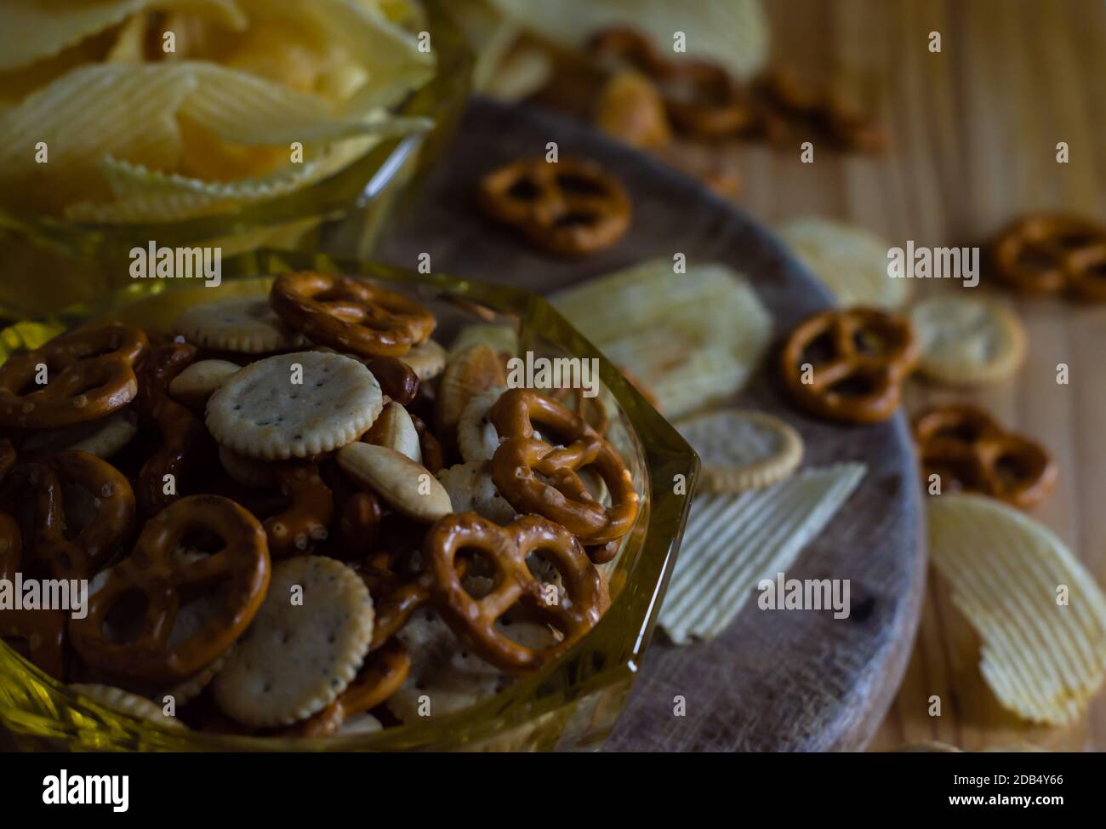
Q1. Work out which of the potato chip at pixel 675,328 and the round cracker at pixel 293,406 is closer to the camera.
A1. The round cracker.

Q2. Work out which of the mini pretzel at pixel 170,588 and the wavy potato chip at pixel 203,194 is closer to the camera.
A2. The mini pretzel.

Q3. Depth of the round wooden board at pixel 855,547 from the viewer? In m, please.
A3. About 0.417 metres.

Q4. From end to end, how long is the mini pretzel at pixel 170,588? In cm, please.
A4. About 3.5 centimetres.

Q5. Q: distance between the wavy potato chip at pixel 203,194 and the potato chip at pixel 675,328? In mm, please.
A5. About 126 millimetres.

